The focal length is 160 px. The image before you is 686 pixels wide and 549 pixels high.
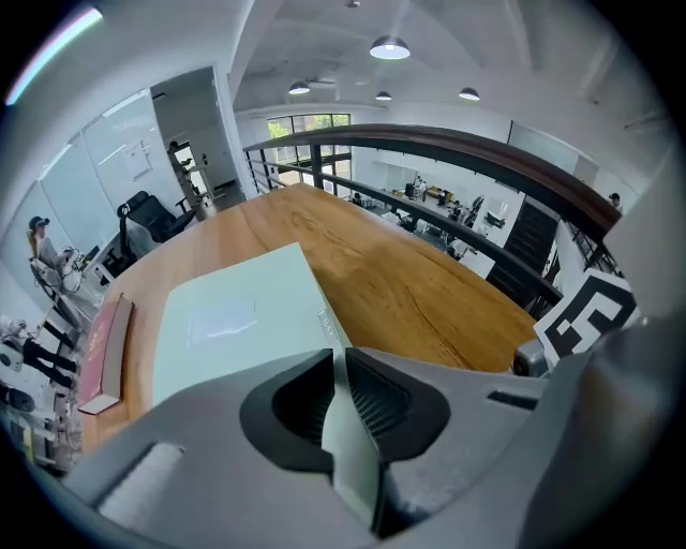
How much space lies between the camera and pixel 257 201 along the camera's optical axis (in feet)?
1.869

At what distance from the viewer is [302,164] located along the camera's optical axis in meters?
5.300

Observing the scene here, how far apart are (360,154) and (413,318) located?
7.659 m

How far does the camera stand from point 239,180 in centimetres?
213.5

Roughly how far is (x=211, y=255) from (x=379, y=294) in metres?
0.415

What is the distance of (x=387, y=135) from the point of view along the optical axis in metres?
0.381

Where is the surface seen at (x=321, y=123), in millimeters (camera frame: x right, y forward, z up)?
(-692, 4636, 5331)

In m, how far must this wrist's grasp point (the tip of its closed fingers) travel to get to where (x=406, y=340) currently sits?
0.127

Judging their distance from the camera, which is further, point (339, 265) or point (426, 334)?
point (339, 265)

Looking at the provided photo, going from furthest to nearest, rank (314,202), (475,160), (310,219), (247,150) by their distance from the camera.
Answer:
(247,150), (314,202), (310,219), (475,160)

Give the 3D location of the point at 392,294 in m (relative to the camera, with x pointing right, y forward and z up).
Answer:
(0.084, 0.250, -0.037)

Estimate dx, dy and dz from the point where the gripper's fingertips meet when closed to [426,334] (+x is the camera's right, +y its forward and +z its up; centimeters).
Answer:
(11.1, 9.2, -3.4)

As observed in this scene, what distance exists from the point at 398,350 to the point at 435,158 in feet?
1.440

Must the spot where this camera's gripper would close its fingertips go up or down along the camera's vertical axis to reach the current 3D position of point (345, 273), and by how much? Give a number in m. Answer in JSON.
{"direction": "up", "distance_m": 0.048}

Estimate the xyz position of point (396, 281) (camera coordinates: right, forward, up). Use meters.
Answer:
(0.095, 0.268, -0.018)

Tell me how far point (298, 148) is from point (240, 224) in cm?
622.4

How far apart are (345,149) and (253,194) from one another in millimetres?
5354

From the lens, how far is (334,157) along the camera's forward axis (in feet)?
18.291

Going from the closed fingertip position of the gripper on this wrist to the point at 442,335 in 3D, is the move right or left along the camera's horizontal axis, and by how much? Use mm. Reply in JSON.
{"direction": "right", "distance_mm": 135}

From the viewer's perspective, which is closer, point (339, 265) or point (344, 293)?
point (344, 293)

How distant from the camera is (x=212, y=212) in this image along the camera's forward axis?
2.678 metres

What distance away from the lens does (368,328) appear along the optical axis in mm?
216

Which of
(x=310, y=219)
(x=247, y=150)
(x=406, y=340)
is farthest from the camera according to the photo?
(x=247, y=150)

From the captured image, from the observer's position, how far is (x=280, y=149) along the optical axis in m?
4.478

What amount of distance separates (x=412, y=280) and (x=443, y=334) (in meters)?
0.102

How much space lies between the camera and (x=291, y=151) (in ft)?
15.571

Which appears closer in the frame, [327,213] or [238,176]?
[327,213]
